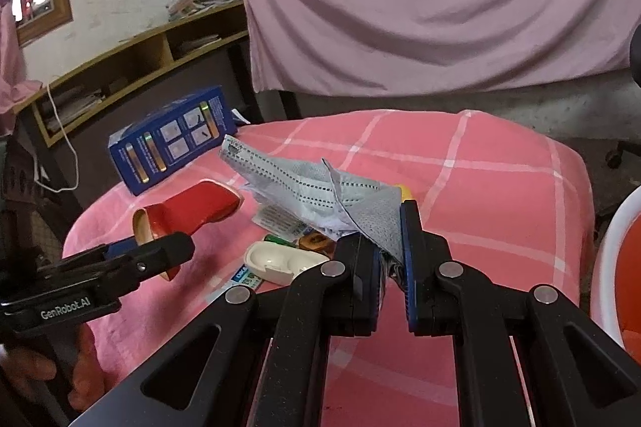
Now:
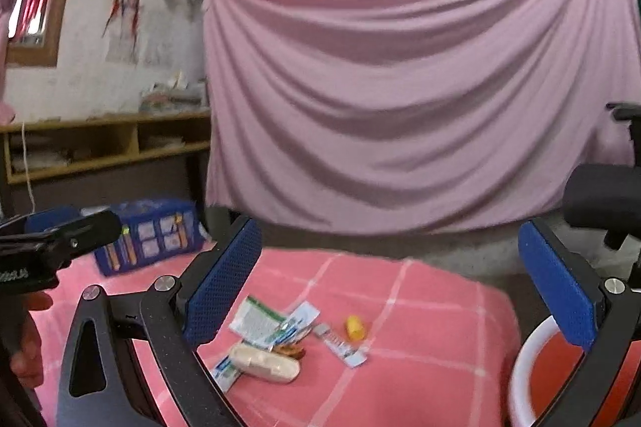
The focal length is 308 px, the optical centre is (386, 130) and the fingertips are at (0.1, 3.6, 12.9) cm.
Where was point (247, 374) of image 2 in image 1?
[268, 281]
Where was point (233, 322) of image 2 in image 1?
[256, 215]
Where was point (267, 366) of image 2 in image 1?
[289, 270]
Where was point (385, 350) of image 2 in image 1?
[444, 227]
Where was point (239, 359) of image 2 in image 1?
[255, 265]
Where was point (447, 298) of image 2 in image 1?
[516, 157]
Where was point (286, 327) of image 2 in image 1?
[319, 212]
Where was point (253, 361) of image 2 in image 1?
[270, 266]
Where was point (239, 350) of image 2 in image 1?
[256, 251]
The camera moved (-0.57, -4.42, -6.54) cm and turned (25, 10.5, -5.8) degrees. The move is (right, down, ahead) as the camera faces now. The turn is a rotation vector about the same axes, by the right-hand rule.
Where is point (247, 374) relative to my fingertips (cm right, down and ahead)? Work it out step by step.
In image 1: (268, 281)
Lens distortion: too large to triangulate
Depth by eye ≈ 16.8 cm
Right of the camera ≈ -11.1 cm
Down from the camera ≈ 19.6 cm
From the fingertips = (right, down, depth) - fingertips = (-11.1, 19.6, 16.8) - (0.1, 3.6, 12.9) = (-11.2, 16.0, 3.9) cm
Is that point where the fingertips would close? no
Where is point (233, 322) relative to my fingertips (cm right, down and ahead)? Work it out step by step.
In image 1: (256, 215)
Lens distortion: too large to triangulate
Depth by eye ≈ 22.5 cm
Right of the camera ≈ -14.7 cm
Down from the camera ≈ 18.4 cm
From the fingertips = (right, down, depth) - fingertips = (-14.7, 18.4, 22.5) - (0.1, 3.6, 12.9) = (-14.8, 14.8, 9.6) cm
Is that point where the fingertips would close? no
